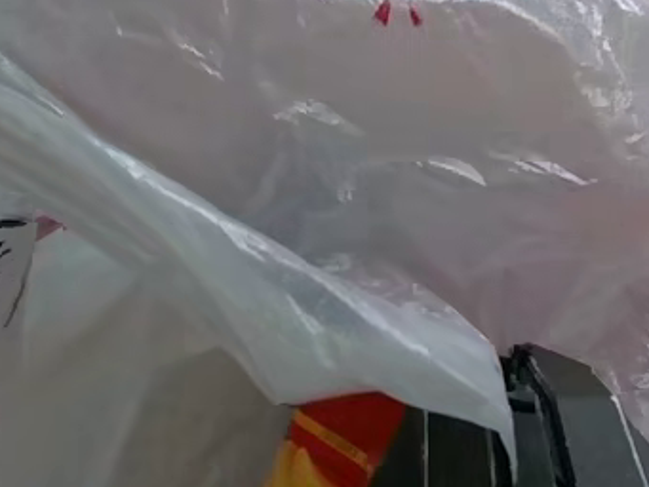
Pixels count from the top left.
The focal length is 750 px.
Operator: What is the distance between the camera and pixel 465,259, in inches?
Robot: Approximately 4.2in.
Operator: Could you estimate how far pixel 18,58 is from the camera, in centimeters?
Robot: Approximately 10.2cm.
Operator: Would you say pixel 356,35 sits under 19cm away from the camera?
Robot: Yes.
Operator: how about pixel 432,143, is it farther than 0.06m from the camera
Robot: Yes.
